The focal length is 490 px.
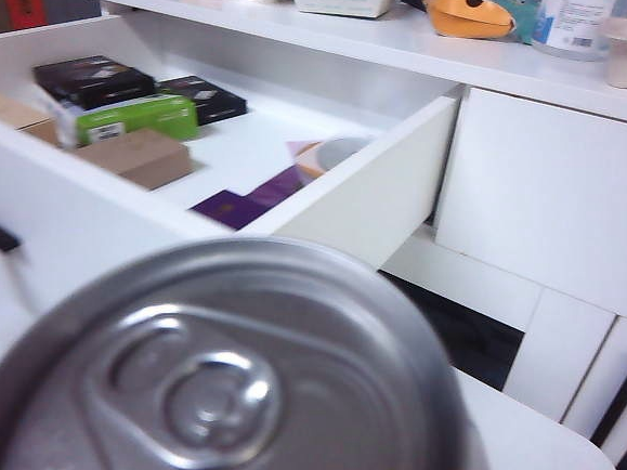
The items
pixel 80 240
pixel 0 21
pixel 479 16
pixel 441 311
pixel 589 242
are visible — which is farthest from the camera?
pixel 0 21

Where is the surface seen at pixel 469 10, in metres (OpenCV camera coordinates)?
(0.174, -0.250, 0.546)

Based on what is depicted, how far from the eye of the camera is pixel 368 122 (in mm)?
609

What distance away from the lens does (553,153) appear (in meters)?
0.469

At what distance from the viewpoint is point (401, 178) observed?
0.457m

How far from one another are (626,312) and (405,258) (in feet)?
0.787

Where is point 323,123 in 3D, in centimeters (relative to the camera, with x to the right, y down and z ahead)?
(1.3, -14.7, 65.0)

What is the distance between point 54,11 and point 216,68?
1.076 m

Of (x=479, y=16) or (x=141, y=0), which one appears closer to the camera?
(x=479, y=16)

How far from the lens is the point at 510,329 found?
1.913 ft

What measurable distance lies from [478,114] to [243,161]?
0.276 meters

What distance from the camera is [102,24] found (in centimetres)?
72.3

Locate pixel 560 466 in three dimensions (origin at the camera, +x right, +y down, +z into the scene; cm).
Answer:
(24.3, 22.8, 49.0)

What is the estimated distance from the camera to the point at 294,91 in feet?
2.145

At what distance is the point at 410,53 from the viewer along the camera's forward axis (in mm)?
503

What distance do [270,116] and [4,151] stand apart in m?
0.408

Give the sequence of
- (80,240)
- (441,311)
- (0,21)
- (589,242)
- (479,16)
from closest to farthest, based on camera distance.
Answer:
(80,240) → (589,242) → (479,16) → (441,311) → (0,21)

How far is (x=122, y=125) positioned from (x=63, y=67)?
16.4 centimetres

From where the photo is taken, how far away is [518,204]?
1.673 feet

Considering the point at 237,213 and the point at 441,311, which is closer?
the point at 237,213

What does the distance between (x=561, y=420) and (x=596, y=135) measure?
13.87 inches

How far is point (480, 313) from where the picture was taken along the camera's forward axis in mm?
597

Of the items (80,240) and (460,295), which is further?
(460,295)
